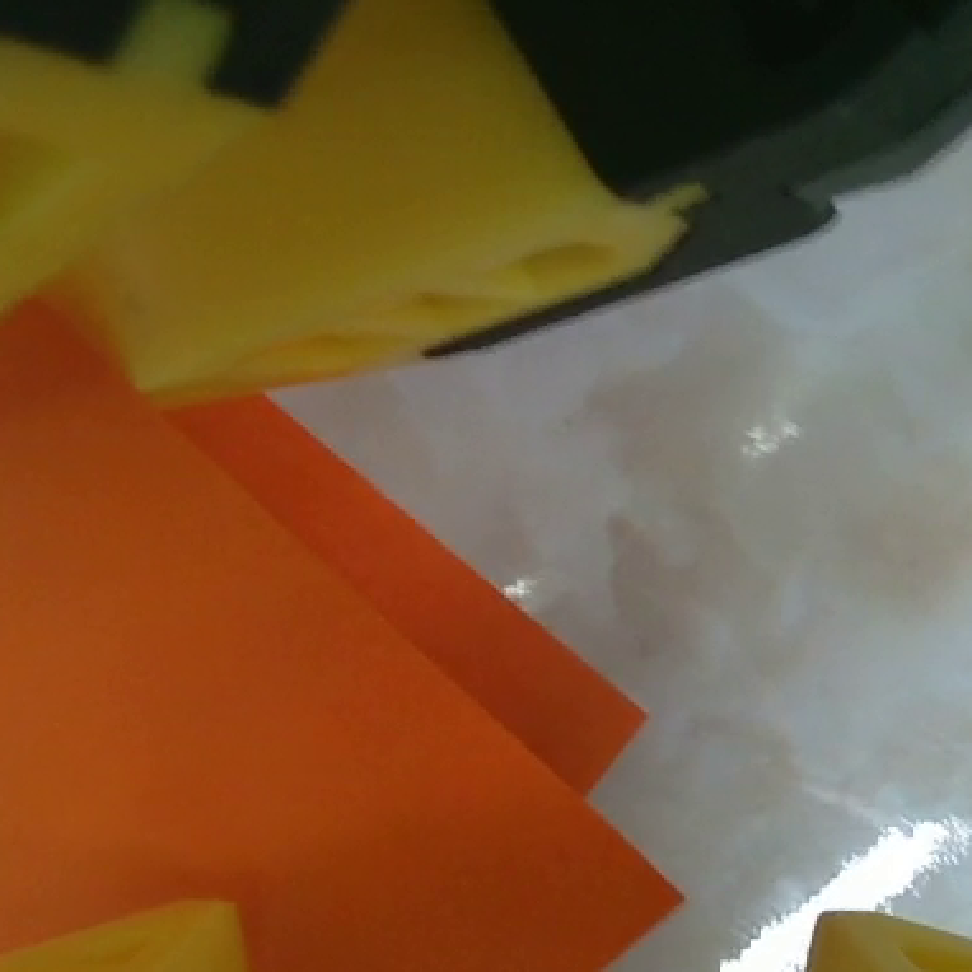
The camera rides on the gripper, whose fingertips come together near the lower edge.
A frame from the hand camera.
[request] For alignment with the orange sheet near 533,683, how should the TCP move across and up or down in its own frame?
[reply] The offset is 0.0 cm to the right and 0.4 cm up.
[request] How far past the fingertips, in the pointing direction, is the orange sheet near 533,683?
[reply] Approx. 4.1 cm.
